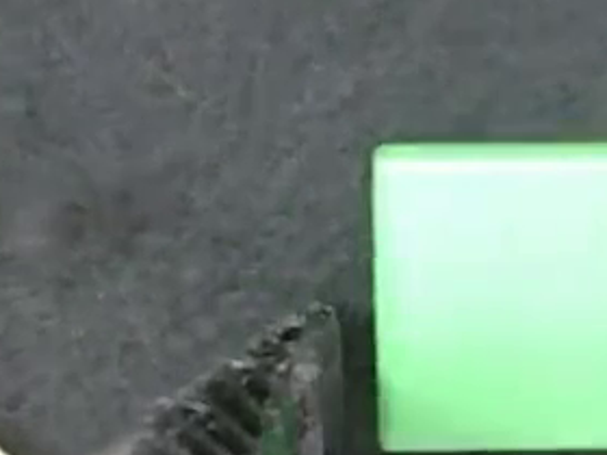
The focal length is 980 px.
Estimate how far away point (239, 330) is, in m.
0.121
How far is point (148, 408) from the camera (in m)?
0.123
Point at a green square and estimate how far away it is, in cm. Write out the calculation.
Position in the image: (536, 265)
Edges: (537, 146), (537, 449)
Size in pixels = 449 − 146 = 303 px
True size ≈ 3.6 cm
Distance from the camera = focal length × true size / size in pixels = 980 × 3.6 / 303 = 11.6 cm
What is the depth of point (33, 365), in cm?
12.1
